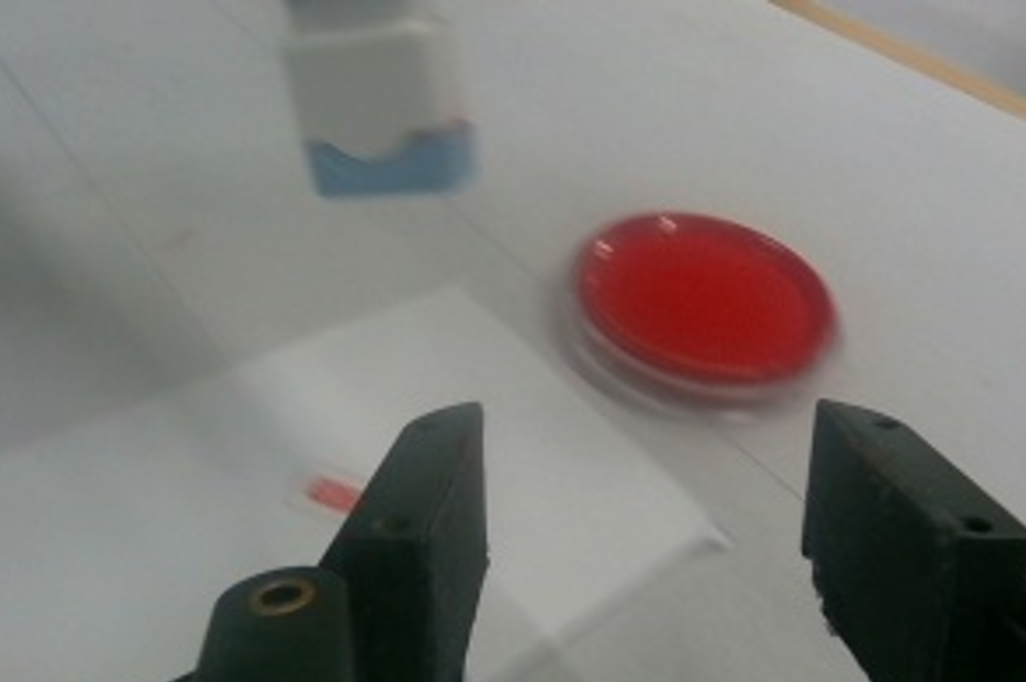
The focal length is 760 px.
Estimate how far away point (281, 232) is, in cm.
23.3
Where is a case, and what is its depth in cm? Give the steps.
Pixel: (372, 96)
Edges: (290, 101), (462, 91)
Apparent size = √((462 − 290)² + (101 − 91)²) = 172 px
True size ≈ 2.6 cm
Distance = focal length × true size / apparent size = 760 × 2.6 / 172 = 11.5 cm
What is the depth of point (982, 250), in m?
0.284
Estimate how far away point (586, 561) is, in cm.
16.6
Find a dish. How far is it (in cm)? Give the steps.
Pixel: (698, 302)
Edges: (580, 260), (827, 349)
Apparent size = √((827 − 580)² + (349 − 260)²) = 263 px
True size ≈ 7.3 cm
Distance = focal length × true size / apparent size = 760 × 7.3 / 263 = 21.1 cm
